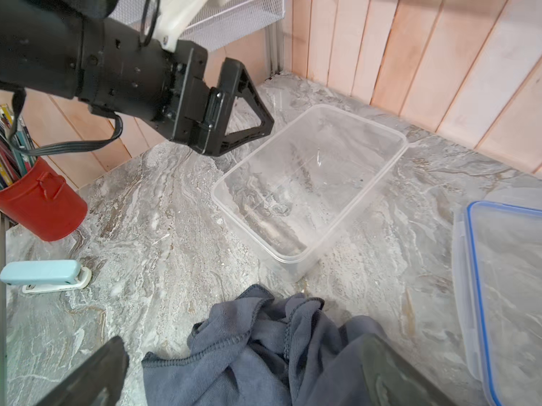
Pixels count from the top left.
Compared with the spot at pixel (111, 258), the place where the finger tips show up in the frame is lower.
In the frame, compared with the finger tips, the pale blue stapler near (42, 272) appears higher.
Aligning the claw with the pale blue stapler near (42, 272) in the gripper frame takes 28.3 centimetres left and 13.0 centimetres down.
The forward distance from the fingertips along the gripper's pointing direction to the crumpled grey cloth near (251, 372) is 7.1 centimetres.
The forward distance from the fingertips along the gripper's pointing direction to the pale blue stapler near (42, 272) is 19.8 centimetres.
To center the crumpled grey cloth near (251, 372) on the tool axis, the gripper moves 0.4 centimetres right and 12.9 centimetres down.
